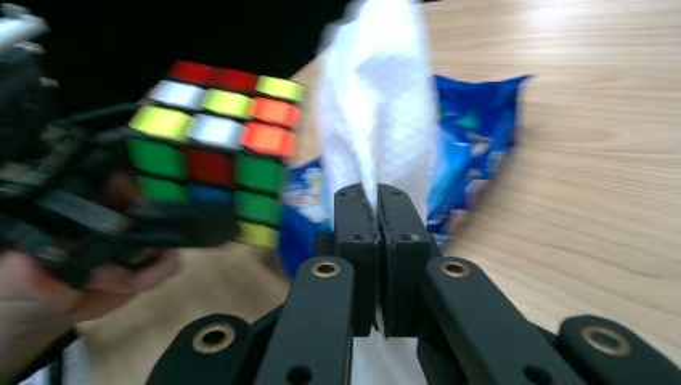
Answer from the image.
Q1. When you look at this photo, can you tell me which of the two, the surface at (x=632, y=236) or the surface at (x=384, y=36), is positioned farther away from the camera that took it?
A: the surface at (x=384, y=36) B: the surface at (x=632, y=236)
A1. B: the surface at (x=632, y=236)

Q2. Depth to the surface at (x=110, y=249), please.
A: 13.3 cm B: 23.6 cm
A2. A: 13.3 cm

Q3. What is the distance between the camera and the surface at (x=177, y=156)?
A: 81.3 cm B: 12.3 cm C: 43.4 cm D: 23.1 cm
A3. B: 12.3 cm

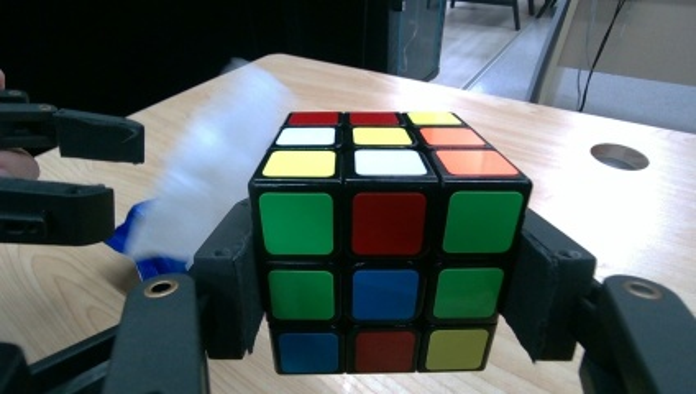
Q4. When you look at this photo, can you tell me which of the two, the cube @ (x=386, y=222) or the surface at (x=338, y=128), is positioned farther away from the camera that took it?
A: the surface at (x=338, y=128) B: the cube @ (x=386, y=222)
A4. A: the surface at (x=338, y=128)

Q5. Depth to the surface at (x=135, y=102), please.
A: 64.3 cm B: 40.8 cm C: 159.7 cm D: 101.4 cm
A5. D: 101.4 cm

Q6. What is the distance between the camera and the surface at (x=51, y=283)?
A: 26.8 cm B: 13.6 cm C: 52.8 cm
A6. A: 26.8 cm

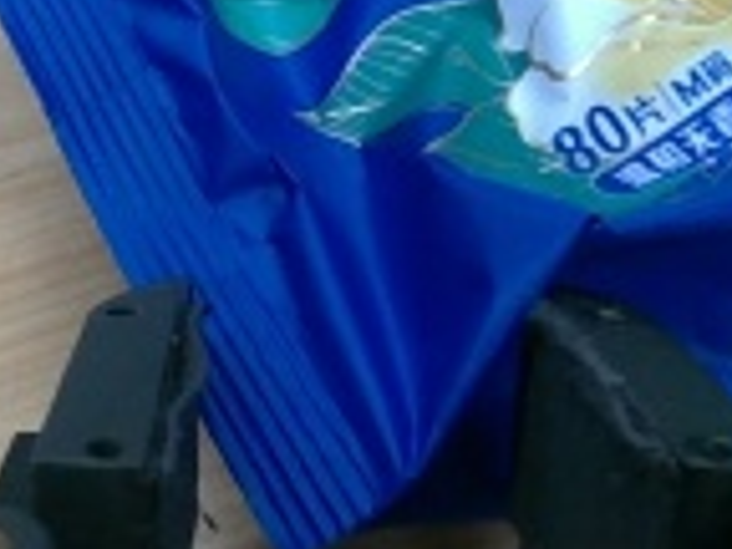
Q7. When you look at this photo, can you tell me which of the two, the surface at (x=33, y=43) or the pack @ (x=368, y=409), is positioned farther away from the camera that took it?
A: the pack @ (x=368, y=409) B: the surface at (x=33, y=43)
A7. B: the surface at (x=33, y=43)

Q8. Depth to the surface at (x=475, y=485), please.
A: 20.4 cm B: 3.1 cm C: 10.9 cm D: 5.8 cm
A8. C: 10.9 cm

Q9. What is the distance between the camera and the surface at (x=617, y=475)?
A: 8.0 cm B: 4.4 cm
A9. A: 8.0 cm

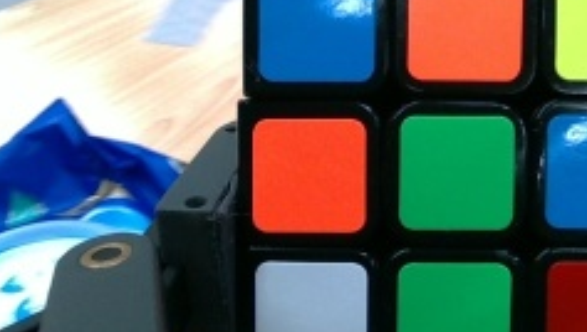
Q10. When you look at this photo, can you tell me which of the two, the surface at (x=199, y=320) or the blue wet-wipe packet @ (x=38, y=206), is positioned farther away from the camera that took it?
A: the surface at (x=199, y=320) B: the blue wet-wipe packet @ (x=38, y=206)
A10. B: the blue wet-wipe packet @ (x=38, y=206)

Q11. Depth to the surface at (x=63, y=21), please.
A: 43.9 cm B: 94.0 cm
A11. A: 43.9 cm

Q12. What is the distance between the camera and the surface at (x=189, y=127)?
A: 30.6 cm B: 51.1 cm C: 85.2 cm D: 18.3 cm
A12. A: 30.6 cm

